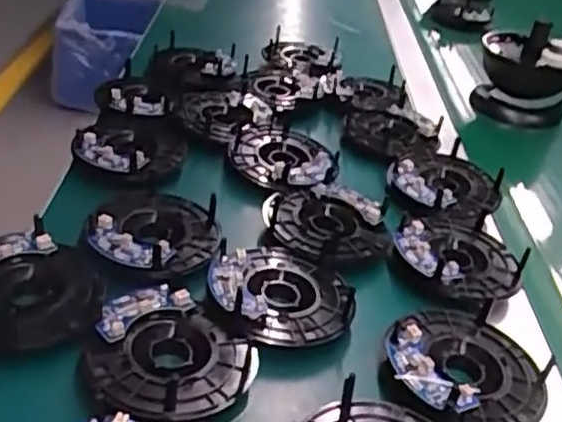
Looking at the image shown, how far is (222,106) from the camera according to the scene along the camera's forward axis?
0.71 m

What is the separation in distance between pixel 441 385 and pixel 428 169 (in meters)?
0.27

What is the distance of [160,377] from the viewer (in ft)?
1.28

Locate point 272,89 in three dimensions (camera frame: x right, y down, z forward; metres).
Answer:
(-0.010, -0.139, 0.760)

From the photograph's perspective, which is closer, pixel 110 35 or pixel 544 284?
pixel 544 284

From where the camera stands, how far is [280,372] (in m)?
0.44

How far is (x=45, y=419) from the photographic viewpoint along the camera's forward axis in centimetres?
37.6

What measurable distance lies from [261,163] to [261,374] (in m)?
0.23

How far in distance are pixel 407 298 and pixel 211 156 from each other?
22.8 centimetres

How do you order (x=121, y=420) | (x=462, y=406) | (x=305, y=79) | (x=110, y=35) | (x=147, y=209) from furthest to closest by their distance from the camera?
(x=110, y=35) → (x=305, y=79) → (x=147, y=209) → (x=462, y=406) → (x=121, y=420)

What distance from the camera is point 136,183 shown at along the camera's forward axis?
56.4 centimetres

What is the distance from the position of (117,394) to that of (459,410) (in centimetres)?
19.6

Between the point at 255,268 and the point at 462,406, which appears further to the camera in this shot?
the point at 255,268

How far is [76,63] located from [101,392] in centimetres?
197.4

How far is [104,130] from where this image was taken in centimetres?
60.9

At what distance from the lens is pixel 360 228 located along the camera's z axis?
1.802 feet

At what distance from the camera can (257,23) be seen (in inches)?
53.84

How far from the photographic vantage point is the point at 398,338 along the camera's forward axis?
1.430 feet

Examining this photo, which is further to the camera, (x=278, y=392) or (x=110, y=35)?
(x=110, y=35)

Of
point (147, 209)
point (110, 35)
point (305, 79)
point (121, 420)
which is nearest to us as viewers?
point (121, 420)

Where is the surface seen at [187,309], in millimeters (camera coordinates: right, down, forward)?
(-61, 64, 437)

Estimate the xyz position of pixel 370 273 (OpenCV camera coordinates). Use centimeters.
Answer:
(6.9, 4.8, 52.3)

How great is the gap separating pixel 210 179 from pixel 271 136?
0.10 metres
